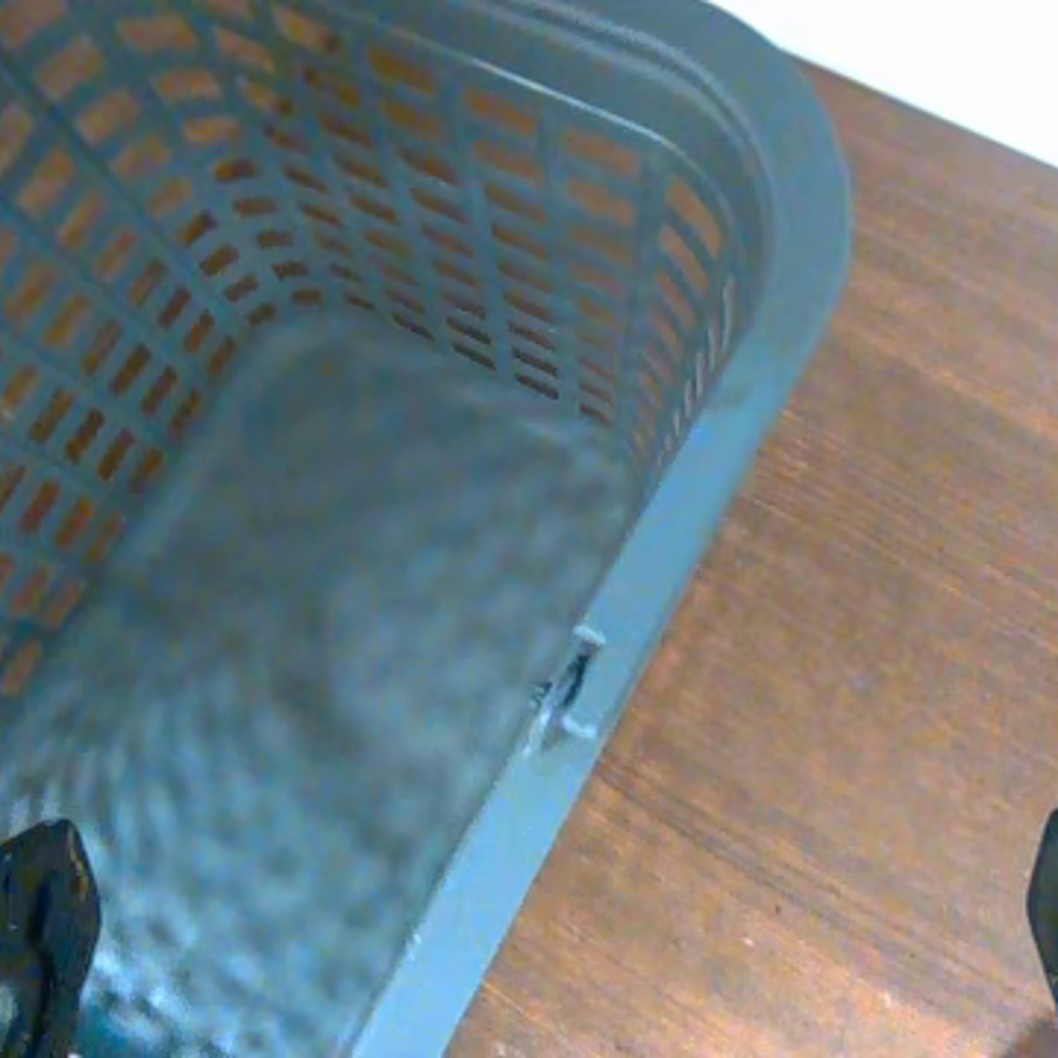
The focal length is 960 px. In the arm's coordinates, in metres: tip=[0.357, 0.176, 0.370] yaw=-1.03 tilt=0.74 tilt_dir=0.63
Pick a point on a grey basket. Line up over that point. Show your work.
Grey basket: at (395, 254)
Where the gripper would land: (630, 818)
Offset right in the picture ≈ -0.100 m
Offset up in the picture ≈ 0.237 m
Picture right, in the arm's axes = (cos(yaw), sin(yaw)) = (cos(-1.03), sin(-1.03)) = (0.515, -0.857)
Picture up, in the arm's axes = (-sin(yaw), cos(yaw)) = (0.857, 0.515)
Move = offset right · picture right + offset up · picture up = -0.100 · (0.515, -0.857) + 0.237 · (0.857, 0.515) = (0.152, 0.208) m
New position = tip + move = (0.357, 0.176) + (0.152, 0.208) = (0.509, 0.384) m
Distance to move = √(0.152² + 0.208²) = 0.258 m
Lined up already (within 0.02 m)? 0.258 ≥ 0.02, so no
